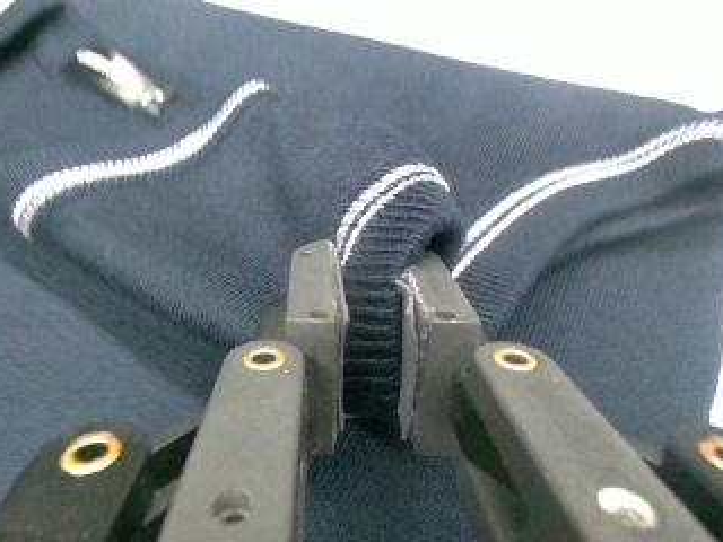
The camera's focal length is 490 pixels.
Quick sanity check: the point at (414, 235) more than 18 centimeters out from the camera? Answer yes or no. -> No
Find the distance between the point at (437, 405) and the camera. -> 8.4 centimeters
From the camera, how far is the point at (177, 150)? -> 17.9 centimeters
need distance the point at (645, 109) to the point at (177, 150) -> 17.5 centimeters
